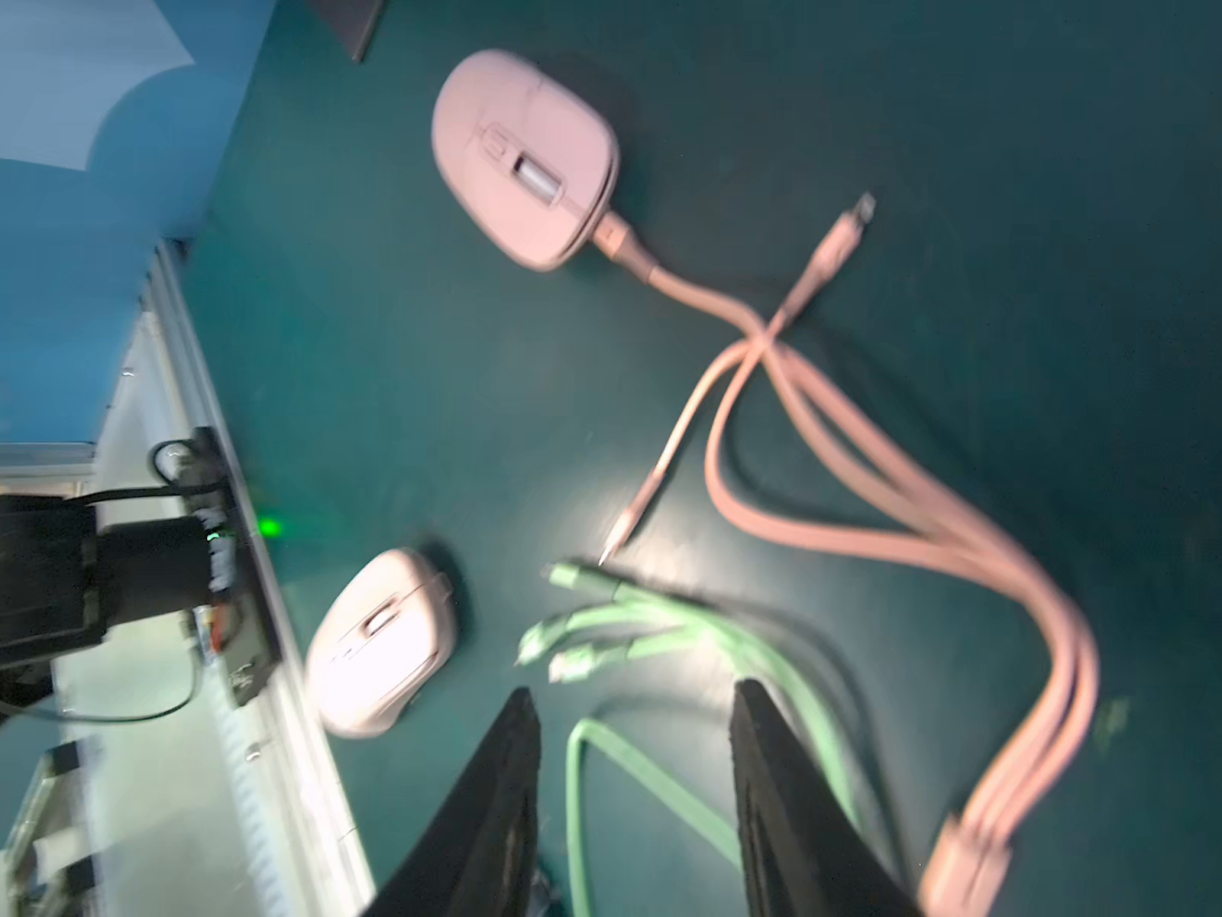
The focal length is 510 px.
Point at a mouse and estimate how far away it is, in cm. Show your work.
Location: (386, 635)
Edge pixels: (320, 715), (438, 572)
Apparent size = √((438 − 320)² + (715 − 572)²) = 185 px
True size ≈ 9.0 cm
Depth = focal length × true size ÷ apparent size = 510 × 9.0 ÷ 185 = 24.8 cm
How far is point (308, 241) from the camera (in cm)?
34.7
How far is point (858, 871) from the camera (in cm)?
5.8
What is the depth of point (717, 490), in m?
0.179
